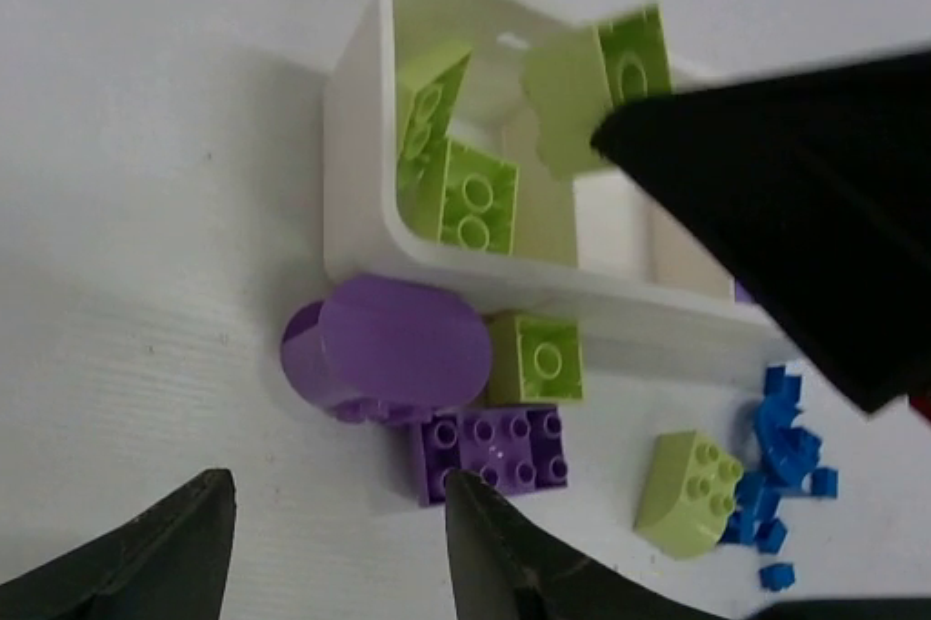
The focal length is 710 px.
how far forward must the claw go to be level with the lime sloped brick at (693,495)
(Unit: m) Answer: 0.075 metres
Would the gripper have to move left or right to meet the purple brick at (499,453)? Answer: Right
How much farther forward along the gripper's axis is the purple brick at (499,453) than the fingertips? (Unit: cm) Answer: 6.3 centimetres
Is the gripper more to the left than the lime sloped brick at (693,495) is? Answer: Yes
